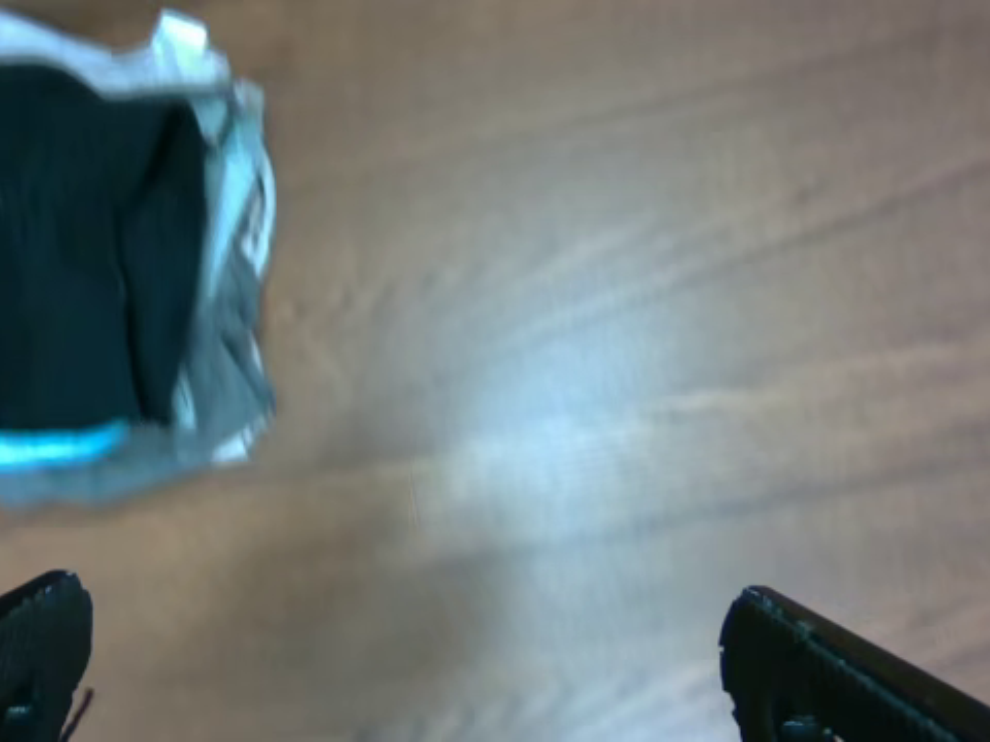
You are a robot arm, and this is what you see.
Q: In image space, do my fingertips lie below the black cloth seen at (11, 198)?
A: Yes.
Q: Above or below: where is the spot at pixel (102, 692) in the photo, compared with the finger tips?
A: In the photo, the spot at pixel (102, 692) is below the finger tips.
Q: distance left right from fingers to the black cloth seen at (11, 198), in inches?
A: I'd say 9in left.
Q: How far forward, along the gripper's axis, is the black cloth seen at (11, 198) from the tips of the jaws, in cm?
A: It's 29cm.
